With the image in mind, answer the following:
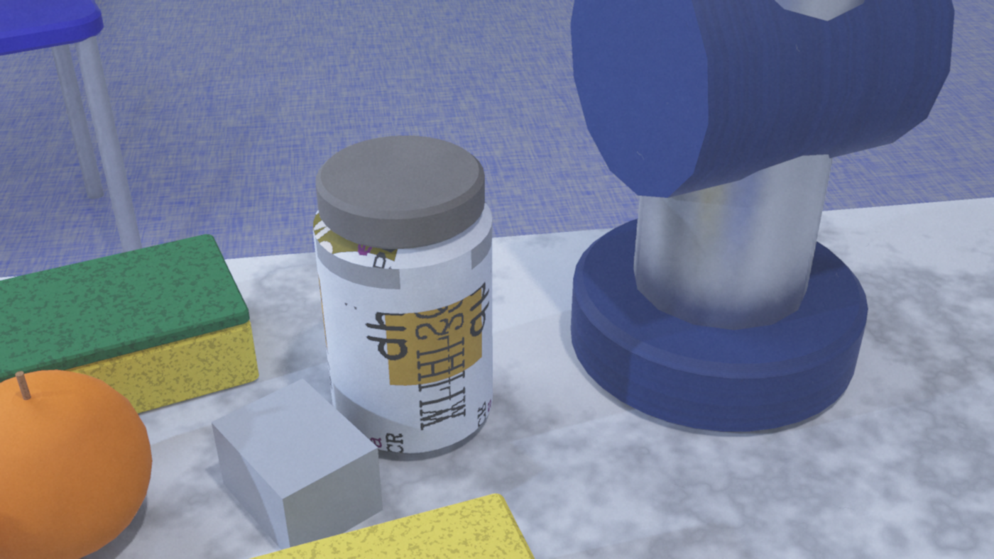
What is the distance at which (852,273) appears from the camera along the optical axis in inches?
18.17

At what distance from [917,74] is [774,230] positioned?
0.074 metres

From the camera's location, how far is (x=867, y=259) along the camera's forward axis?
533 millimetres

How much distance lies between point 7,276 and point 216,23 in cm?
111.8

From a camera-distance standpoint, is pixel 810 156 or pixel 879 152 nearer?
pixel 810 156

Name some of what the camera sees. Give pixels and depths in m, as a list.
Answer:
- jar [407,289]: 0.368 m

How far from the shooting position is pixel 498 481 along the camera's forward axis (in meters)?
0.406

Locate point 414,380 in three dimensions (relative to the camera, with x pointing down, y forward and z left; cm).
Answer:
(3.7, 39.1, 3.0)

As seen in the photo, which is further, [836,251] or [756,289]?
[836,251]

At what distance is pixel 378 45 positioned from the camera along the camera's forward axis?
2518mm

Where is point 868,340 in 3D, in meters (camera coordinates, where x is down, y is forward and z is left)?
(0.027, 0.479, -0.166)

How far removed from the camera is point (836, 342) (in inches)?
16.59

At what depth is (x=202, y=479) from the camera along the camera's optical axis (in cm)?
40.7

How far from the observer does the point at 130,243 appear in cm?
157.6

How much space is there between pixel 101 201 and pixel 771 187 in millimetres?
1725

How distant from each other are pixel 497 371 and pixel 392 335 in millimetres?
92

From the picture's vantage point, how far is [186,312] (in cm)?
43.3

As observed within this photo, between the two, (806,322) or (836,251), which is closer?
(806,322)
